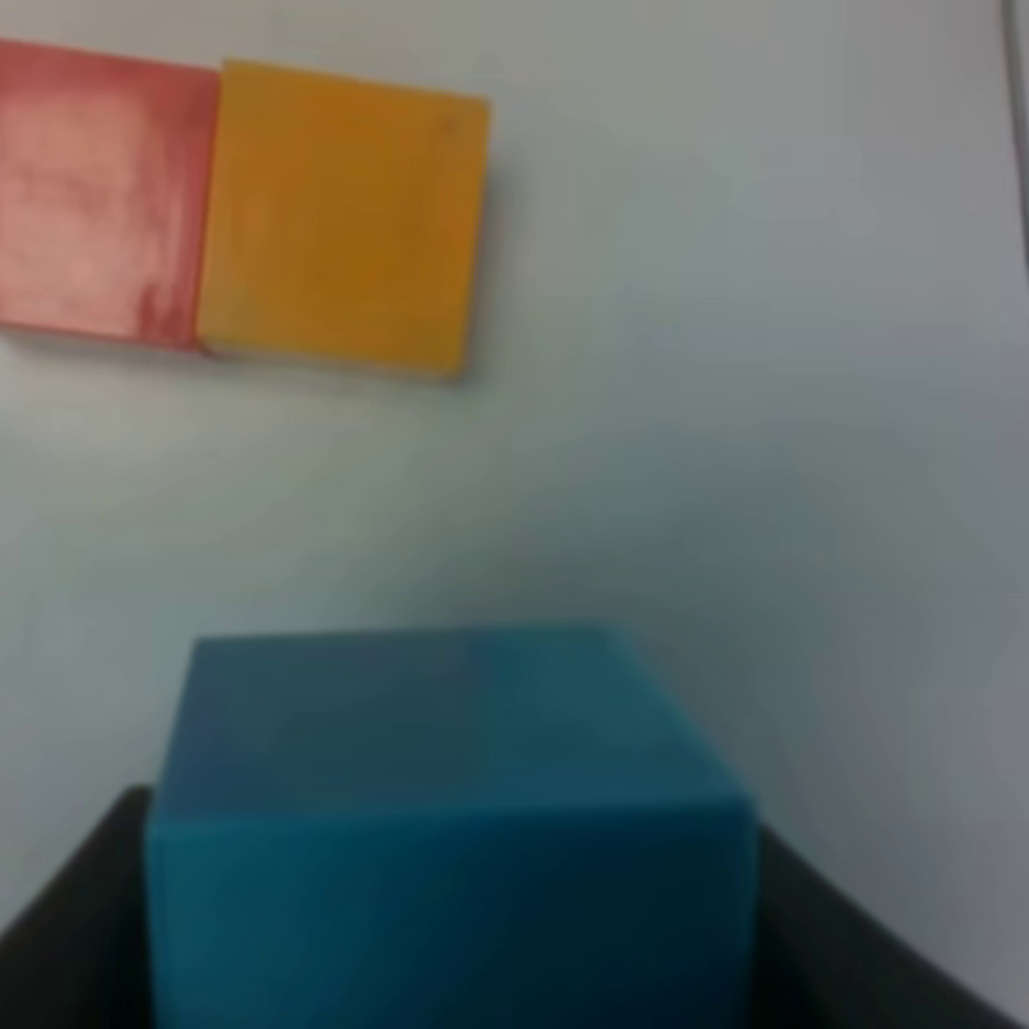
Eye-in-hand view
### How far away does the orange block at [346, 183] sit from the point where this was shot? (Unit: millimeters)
197 millimeters

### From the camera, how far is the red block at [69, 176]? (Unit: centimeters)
19.6 centimeters

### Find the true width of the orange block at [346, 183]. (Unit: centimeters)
4.1 centimeters

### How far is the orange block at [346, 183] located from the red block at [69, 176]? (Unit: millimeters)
41 millimeters

